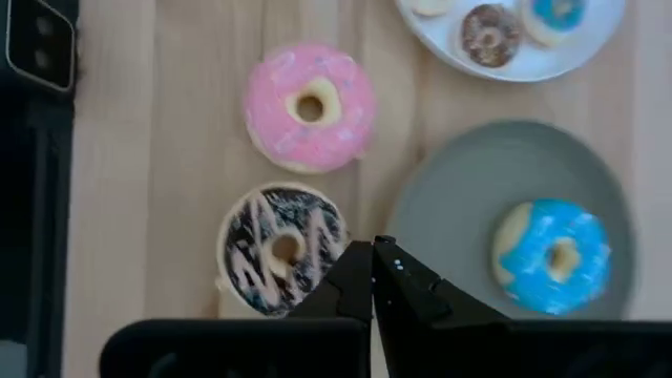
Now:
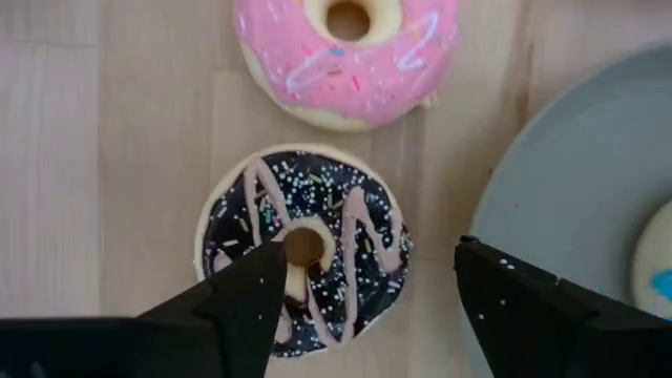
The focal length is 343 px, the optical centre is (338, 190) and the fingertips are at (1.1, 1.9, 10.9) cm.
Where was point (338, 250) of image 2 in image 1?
[307, 245]
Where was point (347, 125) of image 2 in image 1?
[311, 171]
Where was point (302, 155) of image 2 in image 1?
[285, 190]
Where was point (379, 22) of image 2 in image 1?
[328, 112]
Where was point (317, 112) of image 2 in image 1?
[293, 164]
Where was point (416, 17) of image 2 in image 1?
[349, 110]
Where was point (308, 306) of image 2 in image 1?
[289, 281]
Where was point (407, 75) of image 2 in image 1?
[346, 142]
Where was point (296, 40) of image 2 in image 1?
[280, 124]
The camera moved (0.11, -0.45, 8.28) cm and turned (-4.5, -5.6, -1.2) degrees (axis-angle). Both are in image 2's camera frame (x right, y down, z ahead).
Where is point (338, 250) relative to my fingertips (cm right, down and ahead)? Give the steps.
Match in image 1: (307, 245)
Lens distortion: small
With the camera's turn undone = (307, 245) rotated by (4.5, 5.6, 1.2) degrees = (340, 217)
Shift in y = 217 - 250 = -33 px
Pixels from centre = 217 - 190 = 27 px
Depth = (focal length × move down - pixels from centre × move ahead) / shift = (343 × (-0.45) - 27 × 8.28) / (-33) = (-154.35 - 223.56) / (-33) = -377.91 / (-33) = 11.5 cm
Right of the camera = (x - centre x) × depth / focal length = (338 - 338) × 11.5 / 343 = 0.0 cm
Down from the camera = (y - centre y) × depth / focal length = (250 - 190) × 11.5 / 343 = 2.0 cm
From the fingertips = (right, down, depth) - fingertips = (0.0, 2.0, 11.5) - (1.1, 1.9, 10.9) = (-1.1, 0.1, 0.6) cm
If I closed now, would that point be between the fingertips? yes
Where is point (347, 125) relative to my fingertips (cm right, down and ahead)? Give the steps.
Match in image 1: (311, 171)
Lens distortion: small
With the camera's turn undone = (311, 171) rotated by (4.5, 5.6, 1.2) degrees = (345, 144)
Shift in y = 144 - 125 = 19 px
Pixels from centre = 144 - 190 = -46 px
Depth = (focal length × move down - pixels from centre × move ahead) / shift = (343 × (-0.45) - (-46) × 8.28) / 19 = (-154.35 - (-380.88)) / 19 = 226.53 / 19 = 11.9 cm
Right of the camera = (x - centre x) × depth / focal length = (347 - 338) × 11.9 / 343 = 0.3 cm
Down from the camera = (y - centre y) × depth / focal length = (125 - 190) × 11.9 / 343 = -2.3 cm
From the fingertips = (right, down, depth) - fingertips = (0.3, -2.3, 11.9) - (1.1, 1.9, 10.9) = (-0.8, -4.2, 1.0) cm
If I closed now, would that point be between the fingertips? no
